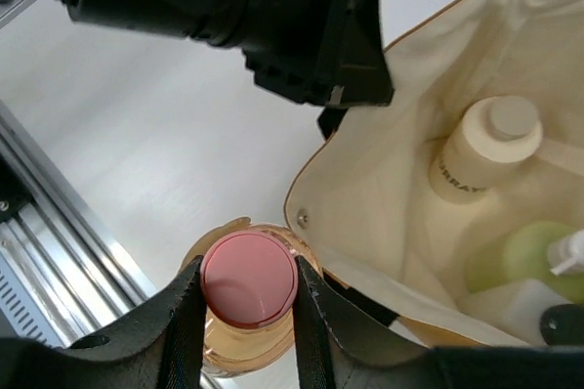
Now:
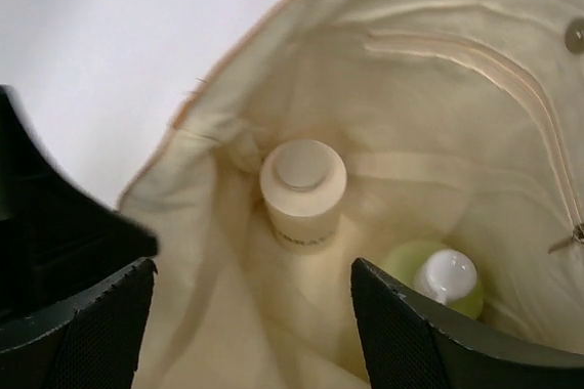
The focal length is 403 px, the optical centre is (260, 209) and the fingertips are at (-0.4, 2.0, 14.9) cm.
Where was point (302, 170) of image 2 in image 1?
[511, 120]
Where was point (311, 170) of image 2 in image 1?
[519, 124]
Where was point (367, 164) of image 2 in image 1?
[552, 151]
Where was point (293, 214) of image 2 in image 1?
[479, 151]
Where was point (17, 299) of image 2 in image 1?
[333, 74]
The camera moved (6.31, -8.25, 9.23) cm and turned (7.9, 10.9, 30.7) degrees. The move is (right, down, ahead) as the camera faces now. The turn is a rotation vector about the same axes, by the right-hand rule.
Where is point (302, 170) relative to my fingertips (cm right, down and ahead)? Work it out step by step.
Match in image 1: (511, 120)
Lens distortion: small
Corrected for the turn = (511, 120) rotated by (-7.9, -10.9, -30.7) degrees = (356, 96)
Disparity in y = 96 − 170 = -74 px
Pixels from centre = 96 − 209 = -113 px
Depth = (focal length × move down − pixels from centre × move ahead) / disparity = (403 × (-8.25) − (-113) × 9.23) / (-74) = (-3324.75 − (-1042.99)) / (-74) = -2281.76 / (-74) = 30.8 cm
Right of the camera = (x − centre x) × depth / focal length = (302 − 260) × 30.8 / 403 = 3.2 cm
Down from the camera = (y − centre y) × depth / focal length = (170 − 209) × 30.8 / 403 = -3.0 cm
Offset = (right, down, depth) − fingertips = (3.2, -3.0, 30.8) − (-0.4, 2.0, 14.9) = (3.6, -5.0, 15.9) cm
If I closed now, would that point be between the fingertips? no
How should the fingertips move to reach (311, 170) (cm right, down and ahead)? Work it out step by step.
Match in image 1: (519, 124)
Lens distortion: small
Corrected for the turn = (519, 124) rotated by (-7.9, -10.9, -30.7) degrees = (363, 96)
Disparity in y = 96 − 170 = -74 px
Pixels from centre = 96 − 209 = -113 px
Depth = (focal length × move down − pixels from centre × move ahead) / disparity = (403 × (-8.25) − (-113) × 9.23) / (-74) = (-3324.75 − (-1042.99)) / (-74) = -2281.76 / (-74) = 30.8 cm
Right of the camera = (x − centre x) × depth / focal length = (311 − 260) × 30.8 / 403 = 3.9 cm
Down from the camera = (y − centre y) × depth / focal length = (170 − 209) × 30.8 / 403 = -3.0 cm
Offset = (right, down, depth) − fingertips = (3.9, -3.0, 30.8) − (-0.4, 2.0, 14.9) = (4.3, -5.0, 15.9) cm
If I closed now, would that point be between the fingertips? no
